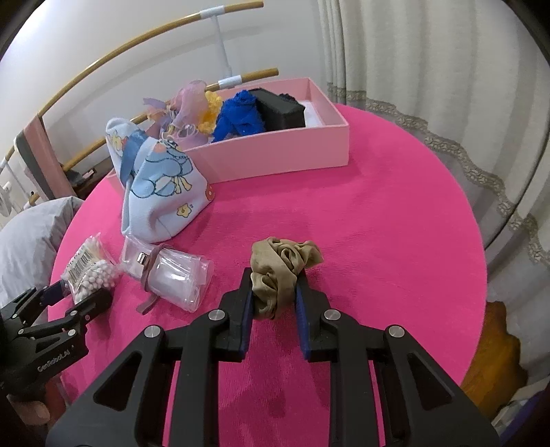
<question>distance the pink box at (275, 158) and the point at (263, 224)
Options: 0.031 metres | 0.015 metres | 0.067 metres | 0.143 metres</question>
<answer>0.067 metres</answer>
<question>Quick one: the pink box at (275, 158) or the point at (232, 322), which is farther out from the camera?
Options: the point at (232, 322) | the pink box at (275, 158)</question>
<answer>the pink box at (275, 158)</answer>
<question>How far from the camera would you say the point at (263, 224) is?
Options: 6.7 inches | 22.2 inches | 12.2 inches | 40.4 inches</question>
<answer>6.7 inches</answer>
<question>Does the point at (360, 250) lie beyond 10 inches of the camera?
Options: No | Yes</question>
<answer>No</answer>
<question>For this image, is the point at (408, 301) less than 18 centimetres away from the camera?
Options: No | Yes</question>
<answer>Yes</answer>
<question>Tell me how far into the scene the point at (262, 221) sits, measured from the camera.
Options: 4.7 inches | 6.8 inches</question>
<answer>6.8 inches</answer>
